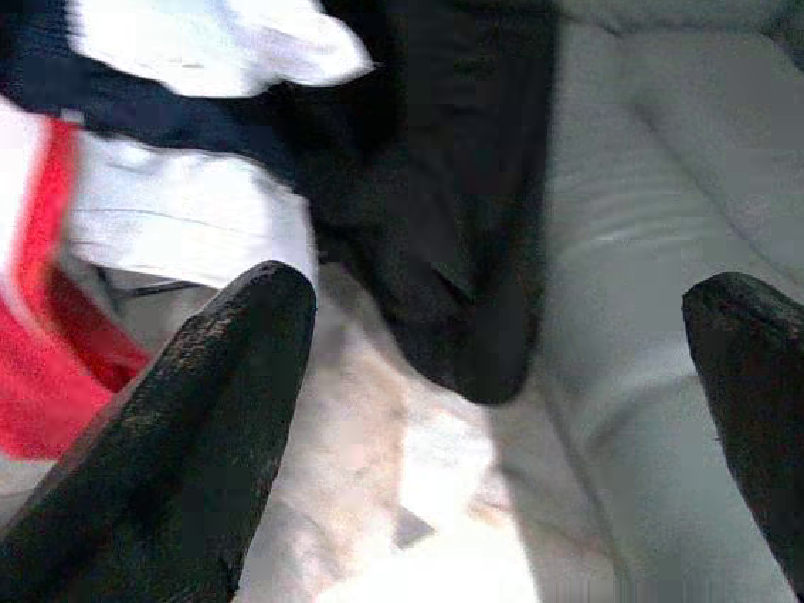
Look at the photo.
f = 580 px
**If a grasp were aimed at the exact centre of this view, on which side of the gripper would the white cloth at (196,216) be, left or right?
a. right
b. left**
b

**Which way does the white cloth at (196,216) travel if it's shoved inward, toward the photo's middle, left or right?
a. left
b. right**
b

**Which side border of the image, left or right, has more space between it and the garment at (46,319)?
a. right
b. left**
a

